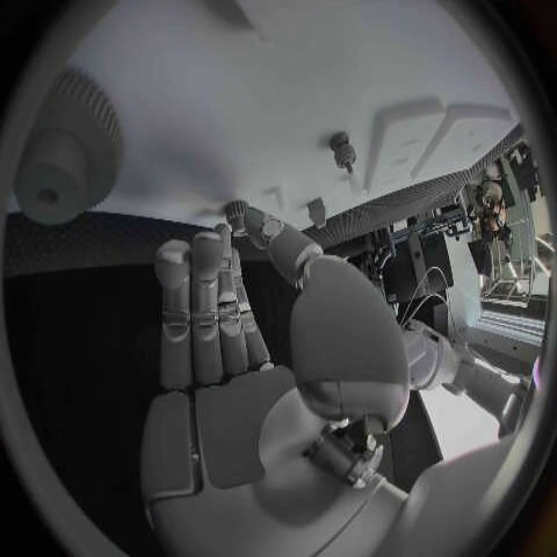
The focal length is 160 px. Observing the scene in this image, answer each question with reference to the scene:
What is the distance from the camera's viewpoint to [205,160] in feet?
0.240

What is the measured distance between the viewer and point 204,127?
0.176 ft

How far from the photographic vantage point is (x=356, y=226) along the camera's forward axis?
0.382 meters

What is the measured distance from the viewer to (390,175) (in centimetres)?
12.4

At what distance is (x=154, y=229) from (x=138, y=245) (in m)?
0.033

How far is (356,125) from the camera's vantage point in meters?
0.071

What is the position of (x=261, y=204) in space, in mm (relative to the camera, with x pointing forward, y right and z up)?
(142, -12, 55)

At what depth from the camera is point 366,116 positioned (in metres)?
0.064

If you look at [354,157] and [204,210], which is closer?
[354,157]

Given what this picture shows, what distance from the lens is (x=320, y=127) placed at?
0.071m

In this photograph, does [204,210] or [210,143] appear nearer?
[210,143]

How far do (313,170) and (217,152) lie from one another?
0.245ft

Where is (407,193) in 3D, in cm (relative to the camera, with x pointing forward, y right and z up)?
(20.3, 23.8, 12.0)

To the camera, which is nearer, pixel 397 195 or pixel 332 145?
pixel 332 145

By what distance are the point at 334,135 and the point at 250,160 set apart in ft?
0.180

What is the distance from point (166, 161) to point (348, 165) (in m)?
0.104

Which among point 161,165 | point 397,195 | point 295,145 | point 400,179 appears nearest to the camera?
point 161,165

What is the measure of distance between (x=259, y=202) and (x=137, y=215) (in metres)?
0.103

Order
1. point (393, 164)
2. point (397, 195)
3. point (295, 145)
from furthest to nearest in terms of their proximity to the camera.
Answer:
point (397, 195) → point (393, 164) → point (295, 145)

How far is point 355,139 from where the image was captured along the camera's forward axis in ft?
0.271

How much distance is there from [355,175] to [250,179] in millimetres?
101

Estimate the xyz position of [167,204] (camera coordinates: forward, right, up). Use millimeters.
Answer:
(92, -77, 42)

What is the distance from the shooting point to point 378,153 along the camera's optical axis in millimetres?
89
